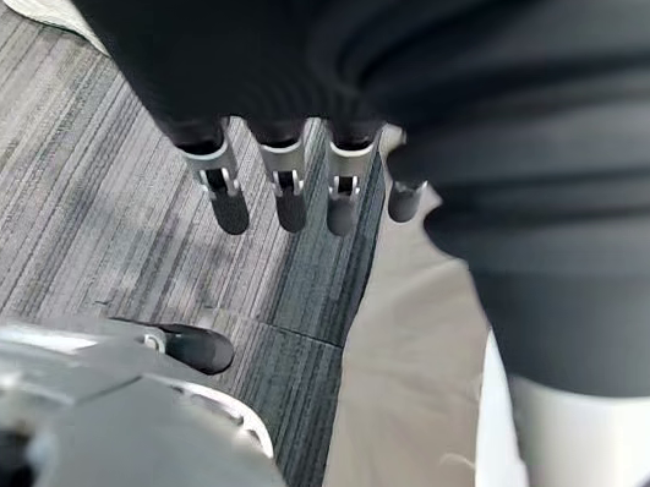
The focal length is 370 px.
Q1. Find the depth of the grey carpet at column 41, row 225. A rough figure will do.
A1. 512 mm.

Q2. Work out how much farther the spot at column 200, row 261 lies from the camera than the spot at column 37, row 432 does. A rough figure will do.
A2. 451 mm.

Q3. how far between the grey carpet at column 41, row 225 and the spot at column 196, row 266
A rough figure will do.
A3. 213 mm.

Q4. Camera distance of the spot at column 347, row 144? A rough figure will do.
A4. 147 mm.

Q5. How far apart, point to point, are the spot at column 37, row 432 and the spot at column 432, row 125? A rough figure will do.
A5. 139 mm.

Q6. 30 mm: is the spot at column 544, row 355 farther than that from the camera?
A6. Yes.

